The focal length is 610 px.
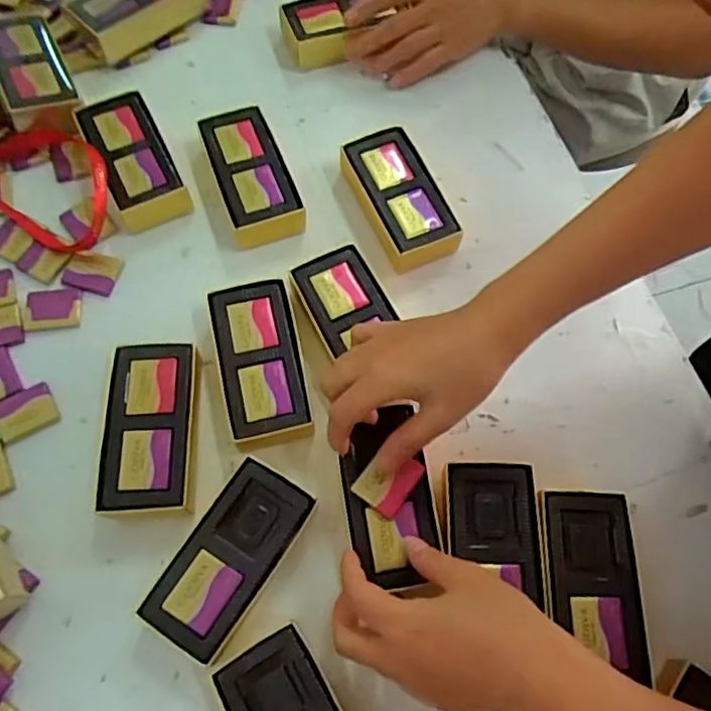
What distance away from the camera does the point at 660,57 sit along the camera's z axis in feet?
1.932

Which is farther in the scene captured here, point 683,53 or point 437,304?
point 683,53

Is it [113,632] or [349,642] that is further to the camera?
[113,632]

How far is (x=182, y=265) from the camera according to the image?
0.479 meters

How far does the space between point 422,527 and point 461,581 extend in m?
0.058

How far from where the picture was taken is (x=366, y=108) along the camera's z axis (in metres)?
0.545

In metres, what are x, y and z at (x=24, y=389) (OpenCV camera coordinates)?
(-0.237, 0.024, 0.435)

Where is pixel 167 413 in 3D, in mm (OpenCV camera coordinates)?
(-125, 38, 402)

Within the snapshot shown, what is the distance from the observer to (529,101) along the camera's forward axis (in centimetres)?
55.1

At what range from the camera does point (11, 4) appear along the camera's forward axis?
571mm

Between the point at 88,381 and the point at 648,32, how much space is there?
0.580m

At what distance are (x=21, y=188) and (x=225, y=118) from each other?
0.581 feet

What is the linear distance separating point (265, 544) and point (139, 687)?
0.112 m

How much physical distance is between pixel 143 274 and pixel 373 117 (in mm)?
244

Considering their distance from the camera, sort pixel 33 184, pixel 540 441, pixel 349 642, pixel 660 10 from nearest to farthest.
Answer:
1. pixel 349 642
2. pixel 540 441
3. pixel 33 184
4. pixel 660 10

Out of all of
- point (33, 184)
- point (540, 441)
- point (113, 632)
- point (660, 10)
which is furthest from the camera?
point (660, 10)

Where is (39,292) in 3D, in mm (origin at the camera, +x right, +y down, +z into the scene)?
(-241, -48, 463)

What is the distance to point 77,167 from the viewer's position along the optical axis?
511mm

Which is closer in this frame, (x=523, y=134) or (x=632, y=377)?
(x=632, y=377)

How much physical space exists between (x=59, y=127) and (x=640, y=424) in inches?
20.79

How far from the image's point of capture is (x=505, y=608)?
1.008ft

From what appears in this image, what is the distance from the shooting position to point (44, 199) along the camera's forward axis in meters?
0.495

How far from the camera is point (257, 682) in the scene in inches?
13.63
